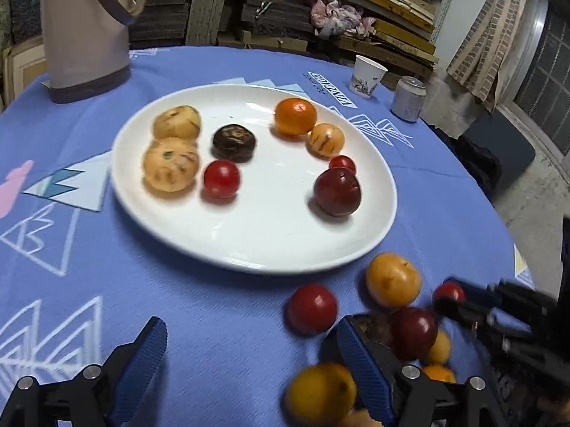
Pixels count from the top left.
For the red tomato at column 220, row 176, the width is 1 inch.
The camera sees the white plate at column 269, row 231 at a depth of 8 inches.
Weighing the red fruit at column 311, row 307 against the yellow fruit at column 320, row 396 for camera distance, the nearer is the yellow fruit.
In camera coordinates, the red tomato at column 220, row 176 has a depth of 7 inches.
